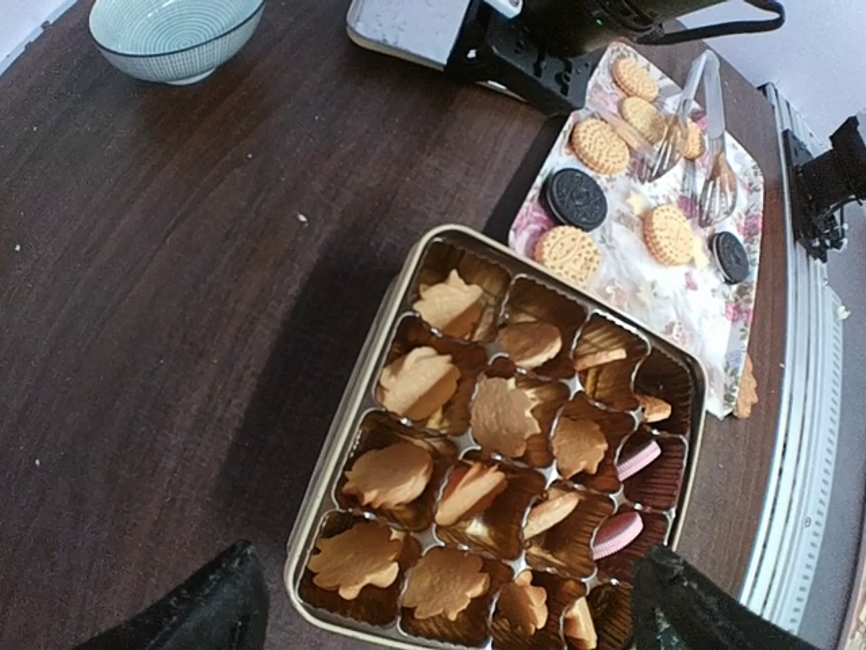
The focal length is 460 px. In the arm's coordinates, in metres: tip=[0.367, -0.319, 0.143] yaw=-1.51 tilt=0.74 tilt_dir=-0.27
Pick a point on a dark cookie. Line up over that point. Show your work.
Dark cookie: pixel (575, 199)
Going straight down, the gripper lands at: (387, 521)
Error right in the image ≈ 0.119 m
Error up in the image ≈ 0.189 m
Image right, in the arm's axes = (cos(yaw), sin(yaw)) = (cos(-1.51), sin(-1.51)) = (0.061, -0.998)
Image up, in the arm's axes = (-sin(yaw), cos(yaw)) = (0.998, 0.061)
Move = error right * image right + error up * image up = 0.119 * (0.061, -0.998) + 0.189 * (0.998, 0.061) = (0.196, -0.107) m
Target = tip + move = (0.367, -0.319) + (0.196, -0.107) = (0.563, -0.426) m
Distance to move = sqrt(0.196^2 + (-0.107)^2) = 0.223 m
Already lined up (within 0.02 m)? 0.223 >= 0.02, so no
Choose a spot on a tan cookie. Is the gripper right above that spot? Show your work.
Tan cookie: pixel (566, 251)
Going straight down, the gripper lands at: (387, 521)
Error right in the image ≈ 0.108 m
Error up in the image ≈ 0.150 m
Image right, in the arm's axes = (cos(yaw), sin(yaw)) = (cos(-1.51), sin(-1.51)) = (0.061, -0.998)
Image up, in the arm's axes = (-sin(yaw), cos(yaw)) = (0.998, 0.061)
Move = error right * image right + error up * image up = 0.108 * (0.061, -0.998) + 0.150 * (0.998, 0.061) = (0.156, -0.099) m
Target = tip + move = (0.367, -0.319) + (0.156, -0.099) = (0.523, -0.418) m
Distance to move = sqrt(0.156^2 + (-0.099)^2) = 0.185 m
Lined up (within 0.02 m)? 0.185 >= 0.02, so no
